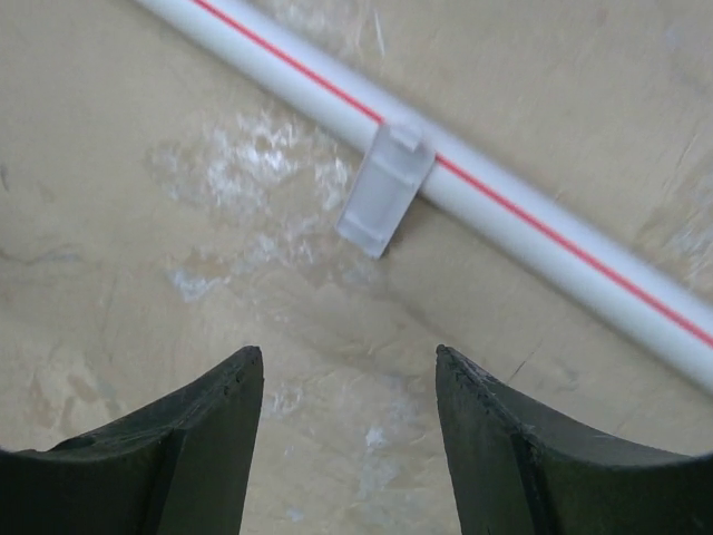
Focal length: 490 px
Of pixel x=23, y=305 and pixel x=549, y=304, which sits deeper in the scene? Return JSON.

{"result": "pixel x=23, y=305"}

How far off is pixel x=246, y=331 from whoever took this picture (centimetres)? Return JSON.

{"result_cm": 22.1}

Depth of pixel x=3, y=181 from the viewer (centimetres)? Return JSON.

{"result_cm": 24.0}

